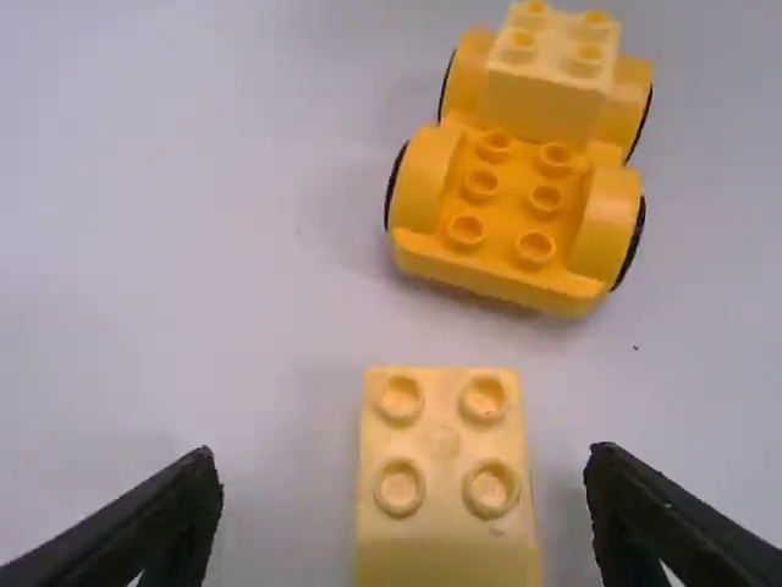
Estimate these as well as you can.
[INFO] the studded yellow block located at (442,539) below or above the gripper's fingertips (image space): below
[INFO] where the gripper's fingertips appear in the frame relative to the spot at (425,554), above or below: above
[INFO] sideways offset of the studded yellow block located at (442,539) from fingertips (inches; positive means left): -0.3
